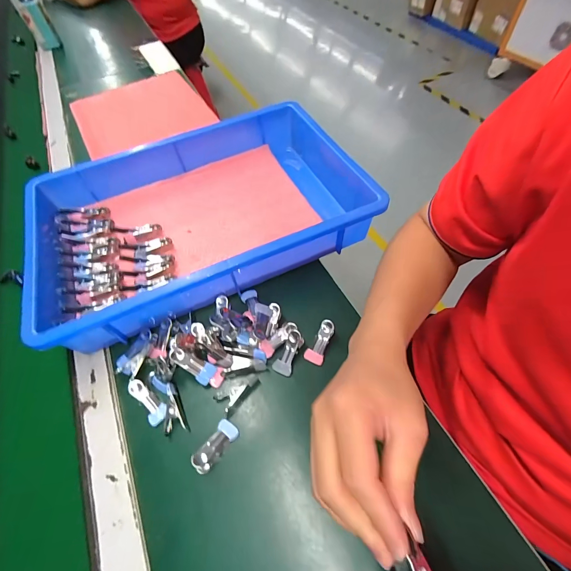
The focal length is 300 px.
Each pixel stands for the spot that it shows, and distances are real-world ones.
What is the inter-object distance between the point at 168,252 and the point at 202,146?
0.198 meters

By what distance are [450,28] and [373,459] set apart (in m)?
2.884

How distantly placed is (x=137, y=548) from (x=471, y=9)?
8.977 ft

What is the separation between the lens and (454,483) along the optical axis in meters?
0.283

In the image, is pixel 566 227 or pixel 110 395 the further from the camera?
pixel 110 395

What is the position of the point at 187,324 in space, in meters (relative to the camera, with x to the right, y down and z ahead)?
(-0.120, 0.047, 0.371)

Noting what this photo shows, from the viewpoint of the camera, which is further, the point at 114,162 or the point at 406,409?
the point at 114,162

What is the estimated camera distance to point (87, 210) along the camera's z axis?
0.472m

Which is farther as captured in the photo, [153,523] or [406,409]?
[153,523]

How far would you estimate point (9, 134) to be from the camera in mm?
659

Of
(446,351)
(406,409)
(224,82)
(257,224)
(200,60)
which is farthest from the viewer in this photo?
(224,82)

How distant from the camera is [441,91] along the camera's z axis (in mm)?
1741

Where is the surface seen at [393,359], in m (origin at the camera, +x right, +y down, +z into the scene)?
(0.082, 0.056, 0.230)

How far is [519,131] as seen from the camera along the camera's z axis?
22.2 centimetres

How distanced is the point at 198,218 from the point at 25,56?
96.1cm

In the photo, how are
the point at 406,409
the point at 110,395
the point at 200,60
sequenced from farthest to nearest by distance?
the point at 200,60
the point at 110,395
the point at 406,409

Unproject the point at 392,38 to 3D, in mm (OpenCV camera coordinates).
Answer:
(737, -1704, 2088)

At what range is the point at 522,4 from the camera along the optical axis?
4.880 feet

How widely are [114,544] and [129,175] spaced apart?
473mm

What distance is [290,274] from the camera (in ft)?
1.384

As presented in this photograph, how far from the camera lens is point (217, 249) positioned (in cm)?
44.1

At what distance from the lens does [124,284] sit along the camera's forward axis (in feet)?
1.298

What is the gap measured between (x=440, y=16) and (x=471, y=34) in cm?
30.8
